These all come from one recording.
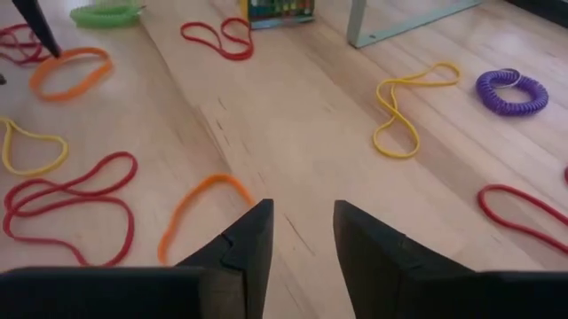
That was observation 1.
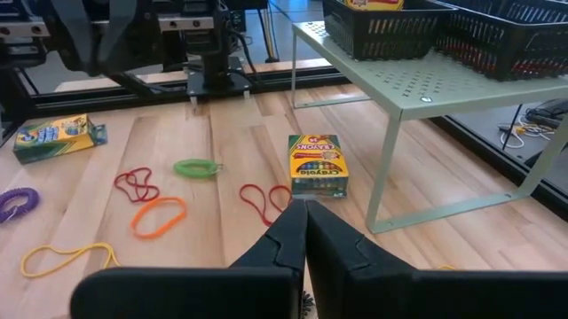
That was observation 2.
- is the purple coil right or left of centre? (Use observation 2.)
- left
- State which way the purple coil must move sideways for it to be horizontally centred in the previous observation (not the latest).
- left
